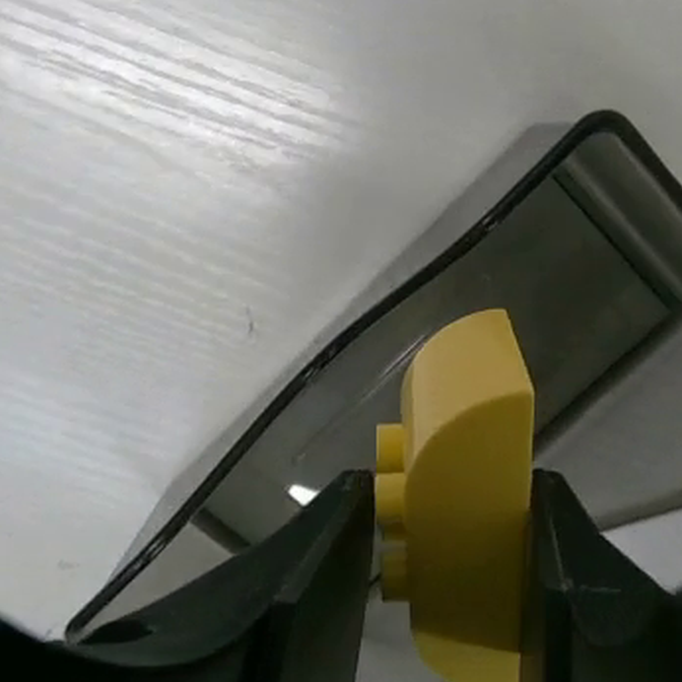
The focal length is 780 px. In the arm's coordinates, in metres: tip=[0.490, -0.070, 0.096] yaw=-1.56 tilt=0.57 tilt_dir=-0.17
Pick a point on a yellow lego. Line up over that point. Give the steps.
Yellow lego: pixel (468, 493)
Going straight down, the gripper lands at: (405, 379)
Gap right in the image ≈ 0.004 m
Gap up in the image ≈ 0.015 m, after correcting for the viewing angle (in raw pixels, the point is below the landing spot)
Image right, in the arm's axes = (cos(yaw), sin(yaw)) = (cos(-1.56), sin(-1.56)) = (0.011, -1.000)
Image up, in the arm's axes = (-sin(yaw), cos(yaw)) = (1.000, 0.011)
Move = gap right × image right + gap up × image up = 0.004 × (0.011, -1.000) + 0.015 × (1.000, 0.011) = (0.015, -0.004) m
New position = tip + move = (0.490, -0.070) + (0.015, -0.004) = (0.505, -0.074) m
Distance to move = √(0.015² + (-0.004)²) = 0.016 m
Lined up already (within 0.02 m)? 0.016 < 0.02, so yes
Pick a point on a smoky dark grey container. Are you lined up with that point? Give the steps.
Smoky dark grey container: pixel (663, 330)
Going straight down, the gripper lands at: (405, 379)
Gap right in the image ≈ 0.074 m
Gap up in the image ≈ 0.013 m
Image right, in the arm's axes = (cos(yaw), sin(yaw)) = (cos(-1.56), sin(-1.56)) = (0.011, -1.000)
Image up, in the arm's axes = (-sin(yaw), cos(yaw)) = (1.000, 0.011)
Move = gap right × image right + gap up × image up = 0.074 × (0.011, -1.000) + 0.013 × (1.000, 0.011) = (0.014, -0.074) m
New position = tip + move = (0.490, -0.070) + (0.014, -0.074) = (0.504, -0.144) m
Distance to move = √(0.014² + (-0.074)²) = 0.075 m
Lined up (within 0.02 m)? 0.075 ≥ 0.02, so no
